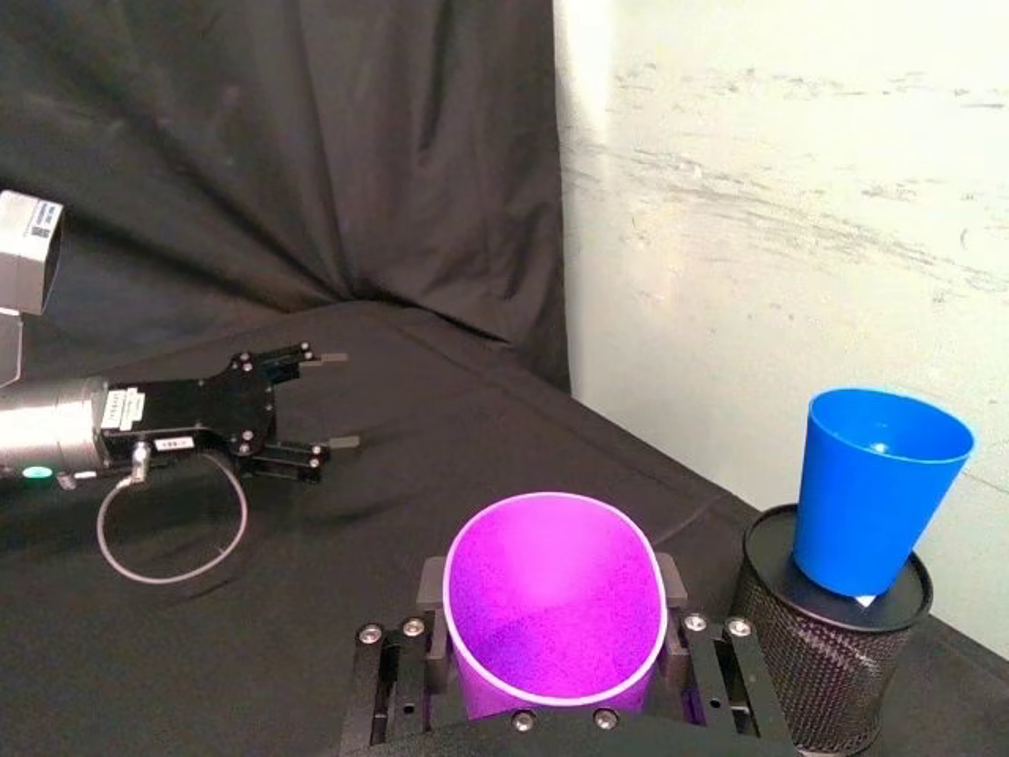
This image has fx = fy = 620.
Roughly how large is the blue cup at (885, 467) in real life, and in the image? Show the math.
Actual size ≈ 9.3 cm
Edges: (872, 595), (894, 394)
Size in pixels = √((894 − 872)² + (595 − 394)²) = 202 px
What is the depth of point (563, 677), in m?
0.17
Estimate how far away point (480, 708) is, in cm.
13.7
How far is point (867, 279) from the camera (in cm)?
62.7
